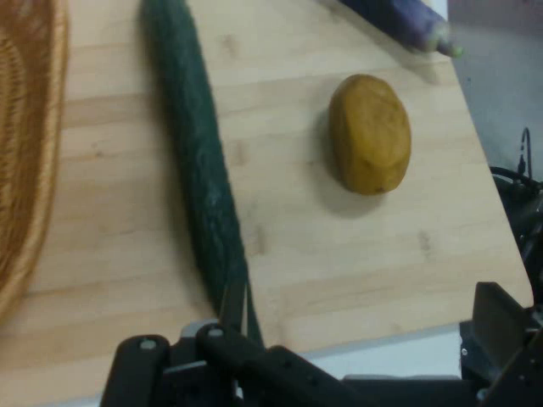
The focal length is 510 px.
measured depth of the cucumber (mm): 353
the potato span across (mm): 62
the potato measured length (mm): 90
